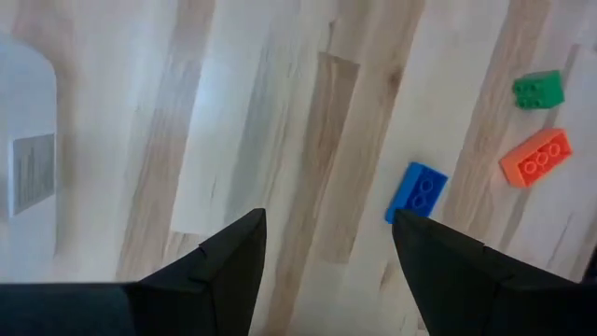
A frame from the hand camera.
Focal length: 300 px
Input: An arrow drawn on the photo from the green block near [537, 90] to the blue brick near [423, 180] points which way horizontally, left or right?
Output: Left.
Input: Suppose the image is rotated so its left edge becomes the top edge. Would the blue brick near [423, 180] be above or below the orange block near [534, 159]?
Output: Above.
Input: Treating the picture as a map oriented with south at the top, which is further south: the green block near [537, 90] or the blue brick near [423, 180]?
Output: The green block.
